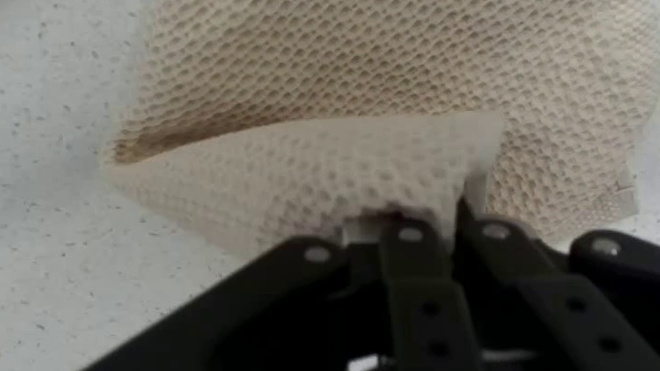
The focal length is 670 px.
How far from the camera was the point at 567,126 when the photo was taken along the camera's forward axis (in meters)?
0.26

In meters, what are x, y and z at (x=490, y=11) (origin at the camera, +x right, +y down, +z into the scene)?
(0.057, -0.062, 0.236)

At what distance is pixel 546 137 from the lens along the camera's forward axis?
0.860ft

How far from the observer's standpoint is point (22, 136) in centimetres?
26.5

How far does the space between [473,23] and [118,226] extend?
0.583 ft

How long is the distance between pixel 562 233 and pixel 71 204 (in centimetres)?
21.3

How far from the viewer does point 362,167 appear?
154 mm

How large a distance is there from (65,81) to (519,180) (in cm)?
18.2

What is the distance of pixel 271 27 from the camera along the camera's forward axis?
23.0cm

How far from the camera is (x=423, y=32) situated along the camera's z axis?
23.9 cm

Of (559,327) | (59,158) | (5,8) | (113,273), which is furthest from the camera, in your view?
(113,273)

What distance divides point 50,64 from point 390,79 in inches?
5.05

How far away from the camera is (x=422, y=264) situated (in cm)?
12.0

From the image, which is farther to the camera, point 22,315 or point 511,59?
point 22,315

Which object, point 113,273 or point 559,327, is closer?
point 559,327

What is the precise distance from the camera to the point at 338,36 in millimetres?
237

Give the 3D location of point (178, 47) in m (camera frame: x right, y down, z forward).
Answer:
(-0.053, -0.049, 0.230)

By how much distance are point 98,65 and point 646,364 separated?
0.701ft

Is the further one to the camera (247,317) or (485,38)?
(485,38)

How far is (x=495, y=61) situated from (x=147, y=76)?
128 mm

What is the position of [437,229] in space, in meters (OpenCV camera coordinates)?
(0.022, 0.009, 0.139)

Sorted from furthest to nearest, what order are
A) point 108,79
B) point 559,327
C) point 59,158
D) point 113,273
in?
point 113,273 > point 59,158 > point 108,79 > point 559,327

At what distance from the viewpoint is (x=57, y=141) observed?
26.8cm
